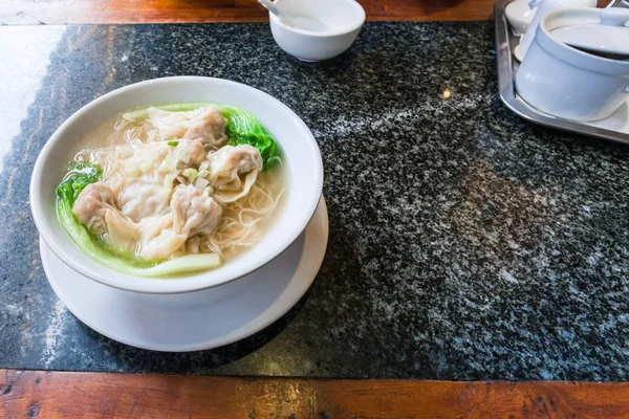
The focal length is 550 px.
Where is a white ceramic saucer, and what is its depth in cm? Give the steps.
Position in the image: (197, 306)
Endpoints: (78, 316), (312, 279)
Apparent size = sqrt((312 - 78)^2 + (316 - 279)^2) = 237 px
Physical size ≈ 14.7 cm
Distance from the camera = focal length * physical size / apparent size = 550 * 14.7 / 237 = 34.1 cm
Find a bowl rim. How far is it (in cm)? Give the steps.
Position in the image: (166, 283)
Endpoints: (34, 220), (321, 180)
Apparent size = sqrt((321 - 34)^2 + (220 - 180)^2) = 290 px
Physical size ≈ 15.8 cm
Distance from the camera = focal length * physical size / apparent size = 550 * 15.8 / 290 = 30.0 cm
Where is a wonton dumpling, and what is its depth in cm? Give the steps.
Position in the image: (191, 125)
Endpoints: (149, 117), (224, 129)
Apparent size = sqrt((224 - 149)^2 + (129 - 117)^2) = 76 px
Physical size ≈ 5.4 cm
Distance from the camera = focal length * physical size / apparent size = 550 * 5.4 / 76 = 39.1 cm
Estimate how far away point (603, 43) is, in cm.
46.1
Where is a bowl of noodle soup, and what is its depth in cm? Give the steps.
Position in the image: (175, 183)
Endpoints: (30, 204), (322, 164)
Apparent size = sqrt((322 - 30)^2 + (204 - 164)^2) = 295 px
Physical size ≈ 19.5 cm
Distance from the camera = focal length * physical size / apparent size = 550 * 19.5 / 295 = 36.4 cm
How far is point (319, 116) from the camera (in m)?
0.512
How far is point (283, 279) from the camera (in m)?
0.360
